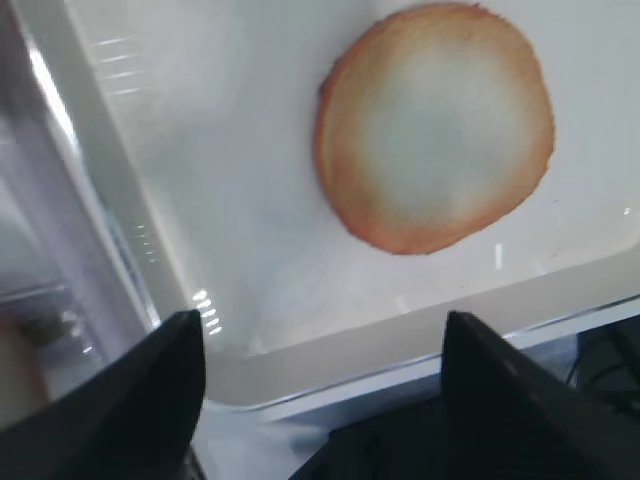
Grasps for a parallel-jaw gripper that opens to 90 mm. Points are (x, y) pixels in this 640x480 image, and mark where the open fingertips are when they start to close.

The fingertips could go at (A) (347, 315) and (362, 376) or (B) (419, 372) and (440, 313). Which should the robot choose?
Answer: A

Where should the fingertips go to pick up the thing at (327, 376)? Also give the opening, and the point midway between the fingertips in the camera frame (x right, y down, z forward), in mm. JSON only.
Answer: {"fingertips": [[325, 327], [339, 407]], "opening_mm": 50, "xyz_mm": [6, 73, 237]}

